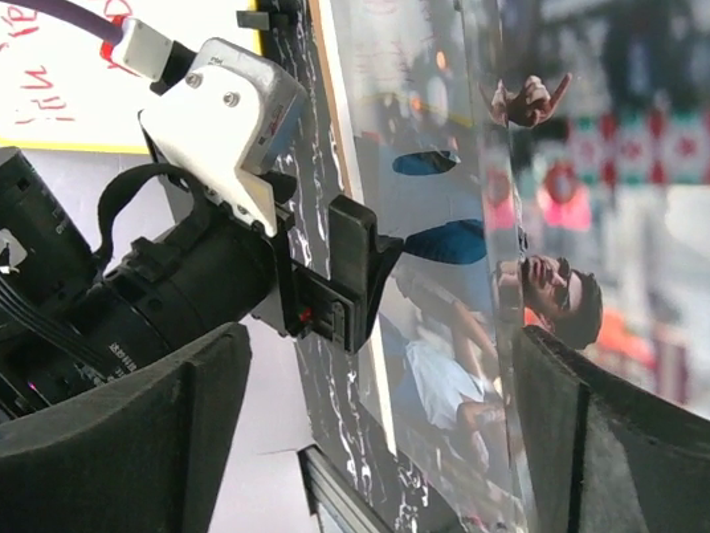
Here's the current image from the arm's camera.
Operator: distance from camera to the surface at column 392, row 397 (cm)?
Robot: 44.0
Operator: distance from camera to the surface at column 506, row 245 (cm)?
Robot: 27.6
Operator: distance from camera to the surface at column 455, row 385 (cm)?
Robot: 35.1
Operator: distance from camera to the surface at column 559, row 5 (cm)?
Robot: 21.3
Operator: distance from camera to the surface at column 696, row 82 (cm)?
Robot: 17.1
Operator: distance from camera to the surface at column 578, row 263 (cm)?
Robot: 23.4
